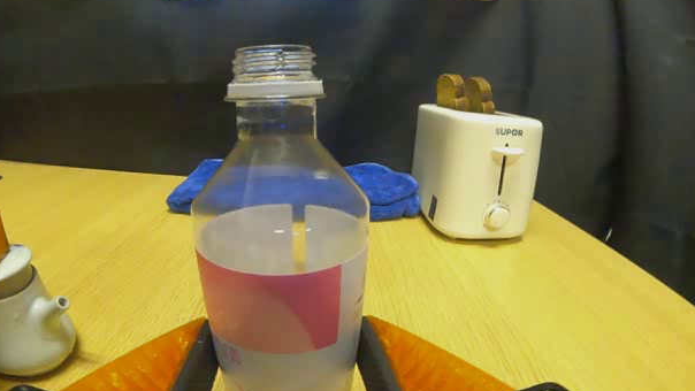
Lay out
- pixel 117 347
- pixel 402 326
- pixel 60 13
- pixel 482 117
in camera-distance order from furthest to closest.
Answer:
pixel 60 13, pixel 482 117, pixel 402 326, pixel 117 347

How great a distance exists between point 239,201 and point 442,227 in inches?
14.31

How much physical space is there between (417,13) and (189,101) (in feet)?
1.44

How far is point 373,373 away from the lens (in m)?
0.11

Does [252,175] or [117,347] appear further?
[117,347]

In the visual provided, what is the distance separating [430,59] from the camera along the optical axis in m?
0.58

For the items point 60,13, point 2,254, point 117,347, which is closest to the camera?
point 2,254

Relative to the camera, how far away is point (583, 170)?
2.111 feet

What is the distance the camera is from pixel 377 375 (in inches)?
4.25

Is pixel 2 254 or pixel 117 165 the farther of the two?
pixel 117 165

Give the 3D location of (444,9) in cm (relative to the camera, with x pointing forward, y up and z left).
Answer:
(55.0, 35.8, -18.5)

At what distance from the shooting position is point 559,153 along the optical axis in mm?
637

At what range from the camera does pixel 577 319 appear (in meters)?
0.26

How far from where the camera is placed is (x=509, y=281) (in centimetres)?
32.9

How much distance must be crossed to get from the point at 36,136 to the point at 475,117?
820mm

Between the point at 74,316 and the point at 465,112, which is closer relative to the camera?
the point at 74,316

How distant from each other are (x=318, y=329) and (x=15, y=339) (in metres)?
0.17

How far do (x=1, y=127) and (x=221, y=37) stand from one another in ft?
1.91

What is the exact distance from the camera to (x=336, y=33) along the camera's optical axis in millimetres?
554

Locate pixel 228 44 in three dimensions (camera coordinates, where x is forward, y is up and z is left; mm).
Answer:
(546, 289, 194)

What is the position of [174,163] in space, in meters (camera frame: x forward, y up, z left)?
(0.621, 0.063, 0.318)

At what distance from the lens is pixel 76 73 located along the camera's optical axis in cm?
53.0

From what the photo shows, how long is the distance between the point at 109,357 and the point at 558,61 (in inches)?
31.74
